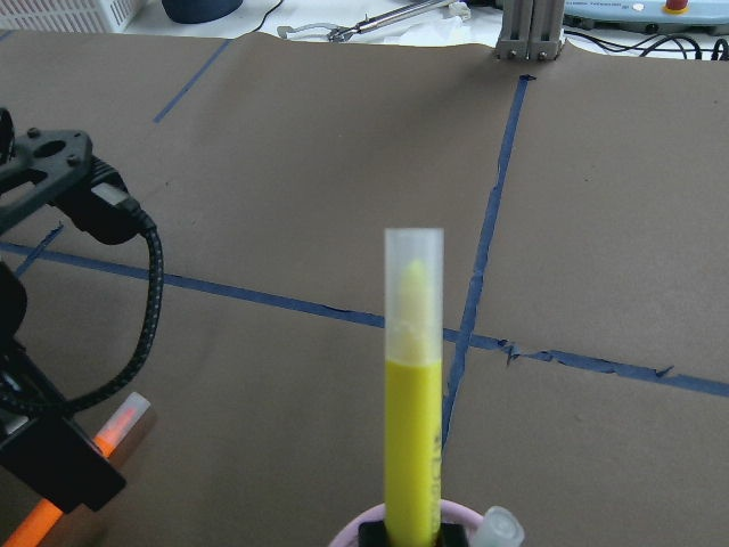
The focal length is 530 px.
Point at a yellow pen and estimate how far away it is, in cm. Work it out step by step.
Location: (414, 250)
Edge pixels: (386, 387), (441, 388)
Apparent size = √((441 − 386)² + (388 − 387)²) = 55 px
True size ≈ 1.3 cm
Depth = focal length × true size ÷ apparent size = 530 × 1.3 ÷ 55 = 12.5 cm
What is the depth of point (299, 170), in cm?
52.3
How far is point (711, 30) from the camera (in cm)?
75.6
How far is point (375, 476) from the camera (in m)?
0.323
